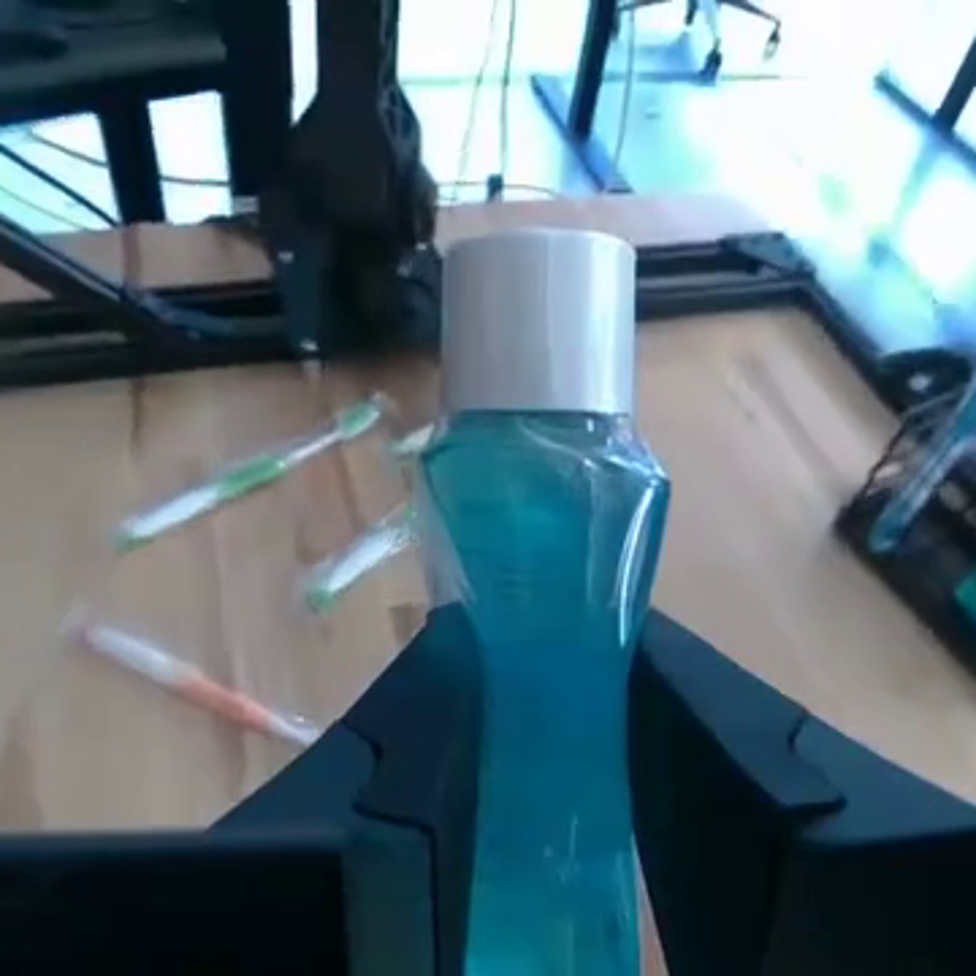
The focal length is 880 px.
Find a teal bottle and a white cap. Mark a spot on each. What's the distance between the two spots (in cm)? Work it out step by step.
Teal bottle: pixel (543, 483), depth ≈ 9.5 cm
White cap: pixel (538, 283), depth ≈ 9.6 cm
Difference in the image plane ≈ 2.2 cm
Depth difference = 9.6 - 9.5 = 0.1 cm
Distance = √(difference in the image plane² + depth difference²) = √(2.2² + 0.1²) = 2.2 cm
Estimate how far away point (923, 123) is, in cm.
312.7
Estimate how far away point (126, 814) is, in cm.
41.0
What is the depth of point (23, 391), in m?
0.588
